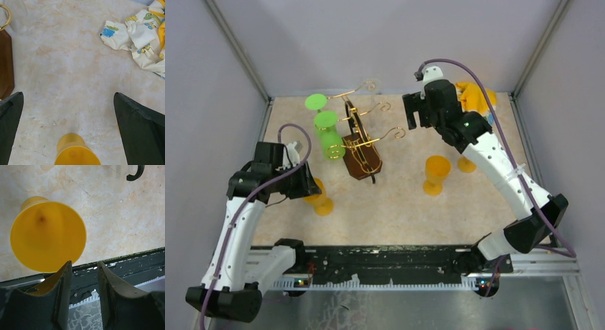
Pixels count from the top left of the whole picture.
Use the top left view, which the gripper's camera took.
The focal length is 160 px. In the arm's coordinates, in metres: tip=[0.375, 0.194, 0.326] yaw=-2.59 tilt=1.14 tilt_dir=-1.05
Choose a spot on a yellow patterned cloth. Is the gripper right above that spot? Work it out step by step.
Yellow patterned cloth: at (161, 37)
Spot straight below the gripper: (61, 108)
Error right in the image ≈ 0.258 m
Error up in the image ≈ 0.185 m
Image right, in the arm's axes = (cos(yaw), sin(yaw)) = (cos(-2.59), sin(-2.59)) = (-0.852, -0.524)
Image up, in the arm's axes = (-sin(yaw), cos(yaw)) = (0.524, -0.852)
Move = error right * image right + error up * image up = 0.258 * (-0.852, -0.524) + 0.185 * (0.524, -0.852) = (-0.123, -0.293) m
Goal = tip + move = (0.375, 0.194) + (-0.123, -0.293) = (0.252, -0.099) m
Distance to move = sqrt((-0.123)^2 + (-0.293)^2) = 0.318 m
Lined up (within 0.02 m)? 0.318 >= 0.02, so no
